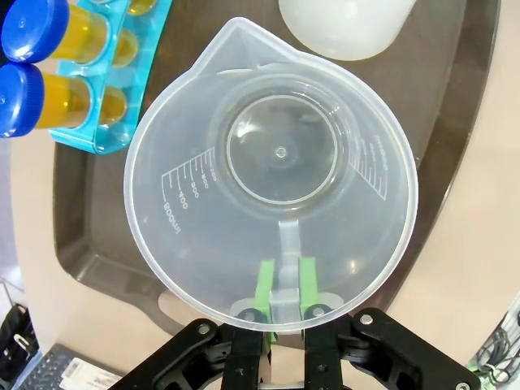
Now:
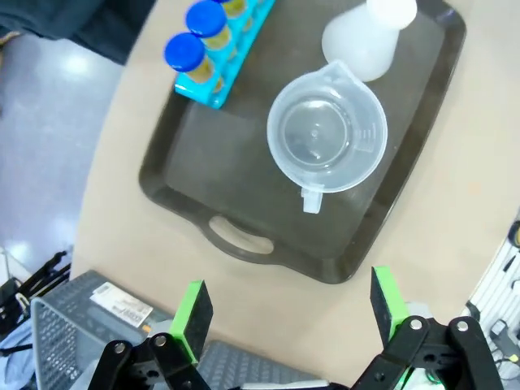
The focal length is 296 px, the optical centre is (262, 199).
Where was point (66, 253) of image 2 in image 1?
hidden
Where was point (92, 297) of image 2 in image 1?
[61, 384]
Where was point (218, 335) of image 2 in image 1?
out of view
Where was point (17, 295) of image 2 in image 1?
[15, 336]
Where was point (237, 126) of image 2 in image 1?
hidden
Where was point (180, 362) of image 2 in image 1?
on the gripper
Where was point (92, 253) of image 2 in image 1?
[50, 327]
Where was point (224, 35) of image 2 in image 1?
[88, 35]
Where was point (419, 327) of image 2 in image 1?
on the gripper
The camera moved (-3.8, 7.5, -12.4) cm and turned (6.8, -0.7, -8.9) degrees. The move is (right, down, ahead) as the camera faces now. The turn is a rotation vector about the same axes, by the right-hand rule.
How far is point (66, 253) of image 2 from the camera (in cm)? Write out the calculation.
Match in image 1: hidden, so can't triangulate
Estimated depth ≈ 146.9 cm
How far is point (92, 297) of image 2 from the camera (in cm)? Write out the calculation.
Match in image 1: (61, 384)
Lens distortion: too large to triangulate
Estimated depth ≈ 34.6 cm
